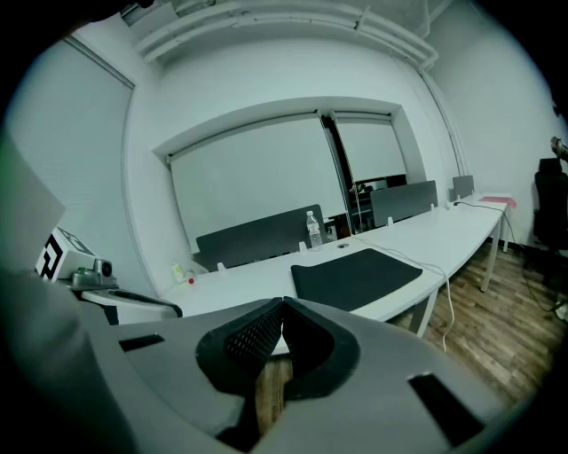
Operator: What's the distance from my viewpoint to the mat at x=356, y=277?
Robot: Approx. 15.4in.
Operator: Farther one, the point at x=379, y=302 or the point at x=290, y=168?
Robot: The point at x=290, y=168.
